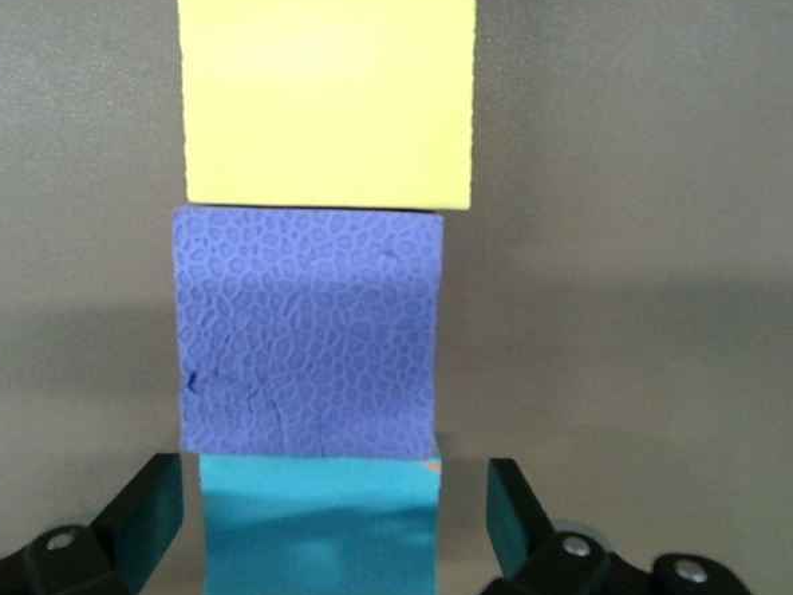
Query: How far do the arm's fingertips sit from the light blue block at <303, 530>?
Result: 1.3 inches.
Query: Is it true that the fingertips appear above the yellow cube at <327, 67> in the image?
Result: No.
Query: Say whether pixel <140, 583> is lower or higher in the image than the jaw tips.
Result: Lower.
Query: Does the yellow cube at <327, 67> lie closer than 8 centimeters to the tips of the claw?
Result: No.
